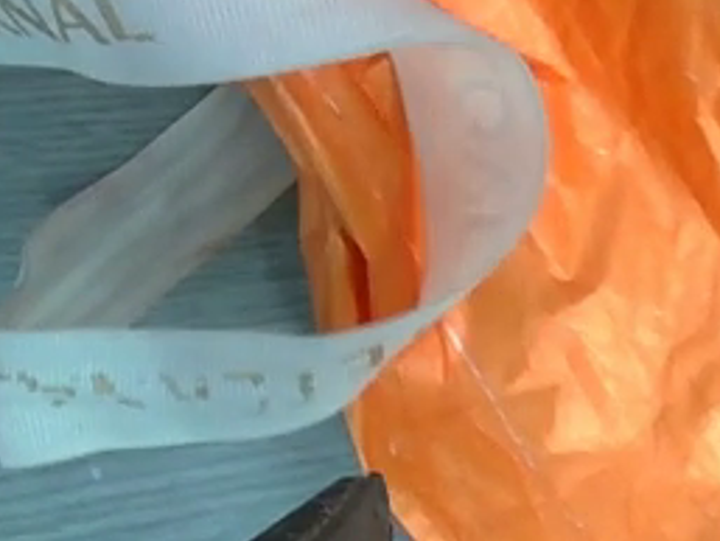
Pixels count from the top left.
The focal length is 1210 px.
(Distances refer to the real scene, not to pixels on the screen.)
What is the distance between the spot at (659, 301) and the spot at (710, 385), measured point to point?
18 mm
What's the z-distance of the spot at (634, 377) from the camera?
198 mm
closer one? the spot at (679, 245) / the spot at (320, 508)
The spot at (320, 508)
